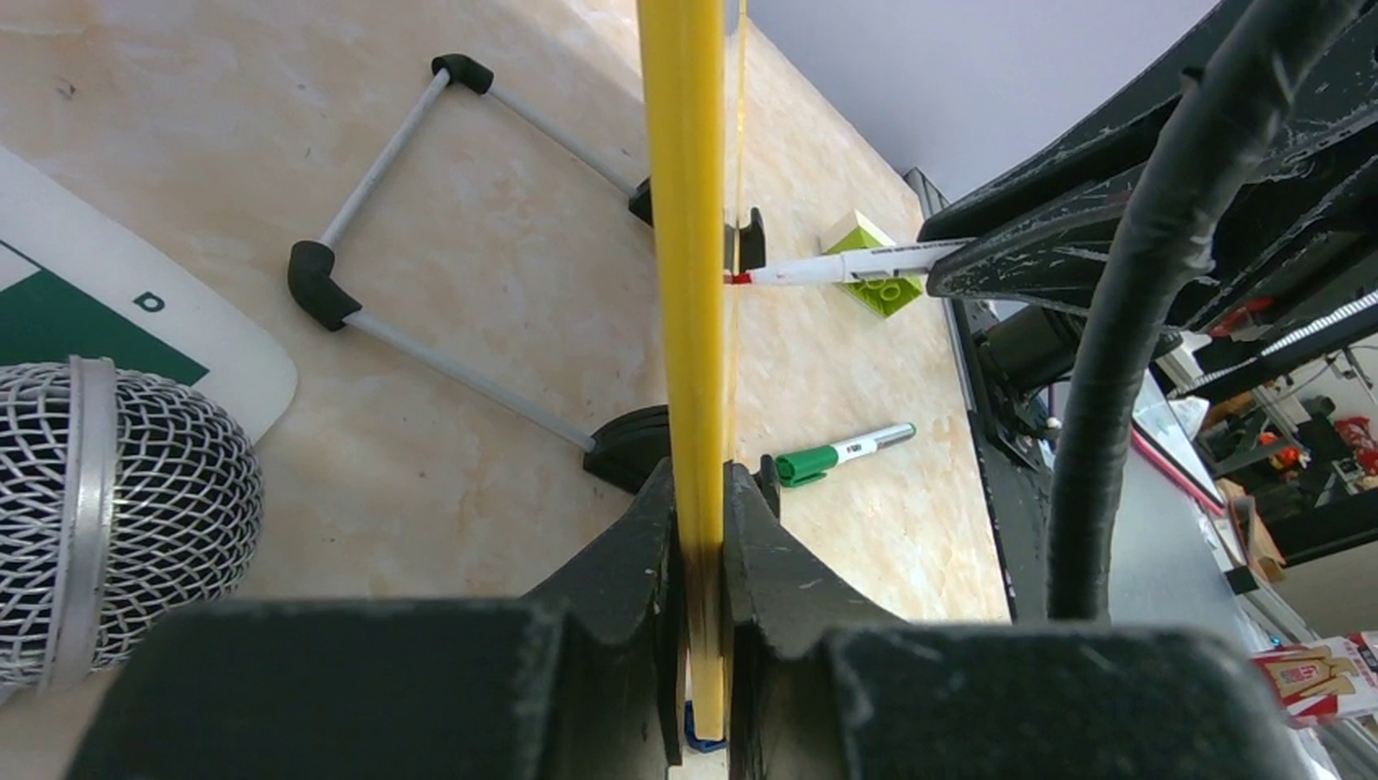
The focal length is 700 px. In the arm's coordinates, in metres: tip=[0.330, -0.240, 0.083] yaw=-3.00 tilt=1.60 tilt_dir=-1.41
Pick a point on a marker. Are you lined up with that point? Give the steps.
Marker: at (801, 467)
Going straight down, the gripper lands at: (537, 600)
Error right in the image ≈ 0.109 m
Error up in the image ≈ 0.092 m
Image right, in the arm's axes = (cos(yaw), sin(yaw)) = (cos(-3.00), sin(-3.00)) = (-0.990, -0.141)
Image up, in the arm's axes = (-sin(yaw), cos(yaw)) = (0.141, -0.990)
Move = error right × image right + error up × image up = 0.109 × (-0.990, -0.141) + 0.092 × (0.141, -0.990) = (-0.095, -0.106) m
Target = tip + move = (0.330, -0.240) + (-0.095, -0.106) = (0.235, -0.346) m
Length of the move = √((-0.095)² + (-0.106)²) = 0.142 m
Lined up (within 0.02 m)? 0.142 ≥ 0.02, so no
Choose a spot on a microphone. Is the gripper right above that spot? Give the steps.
Microphone: at (130, 480)
Going straight down, the gripper lands at: (537, 600)
Error right in the image ≈ -0.089 m
Error up in the image ≈ -0.030 m (as if seen from straight overhead; perspective puts the point's pixel above the landing spot)
Image right, in the arm's axes = (cos(yaw), sin(yaw)) = (cos(-3.00), sin(-3.00)) = (-0.990, -0.141)
Image up, in the arm's axes = (-sin(yaw), cos(yaw)) = (0.141, -0.990)
Move = error right × image right + error up × image up = -0.089 × (-0.990, -0.141) + (-0.030) × (0.141, -0.990) = (0.084, 0.042) m
Target = tip + move = (0.330, -0.240) + (0.084, 0.042) = (0.414, -0.198) m
Length of the move = √(0.084² + 0.042²) = 0.094 m
Lined up (within 0.02 m)? 0.094 ≥ 0.02, so no
